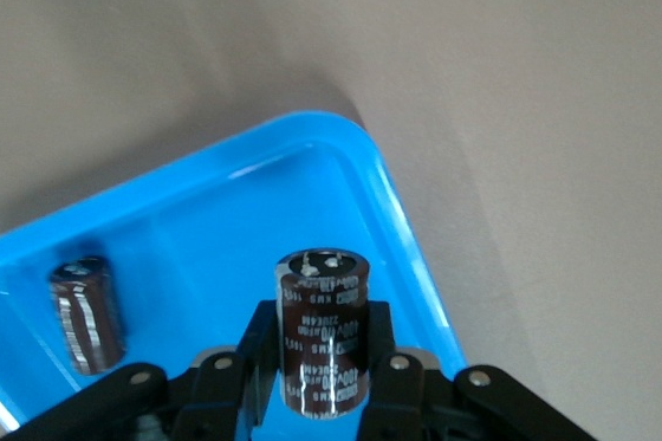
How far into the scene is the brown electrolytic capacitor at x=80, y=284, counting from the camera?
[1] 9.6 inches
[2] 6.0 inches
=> 1
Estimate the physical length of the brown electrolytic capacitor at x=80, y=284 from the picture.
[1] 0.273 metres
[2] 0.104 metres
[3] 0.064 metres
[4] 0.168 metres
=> 3
